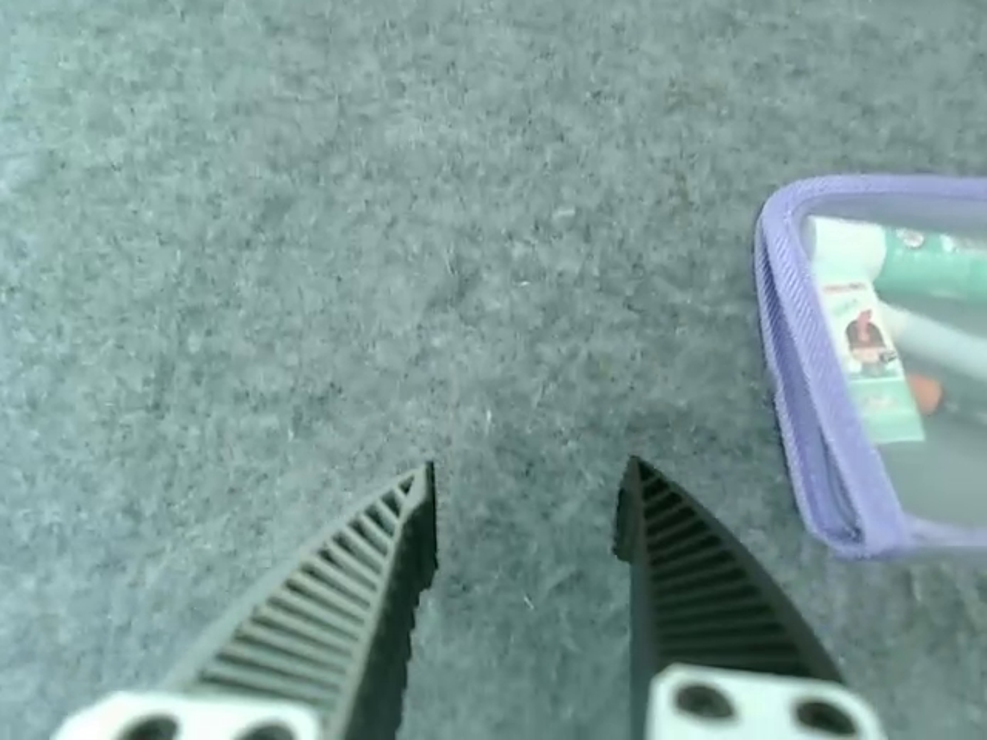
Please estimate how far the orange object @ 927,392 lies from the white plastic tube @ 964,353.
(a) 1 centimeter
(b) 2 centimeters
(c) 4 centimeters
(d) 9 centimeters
(b)
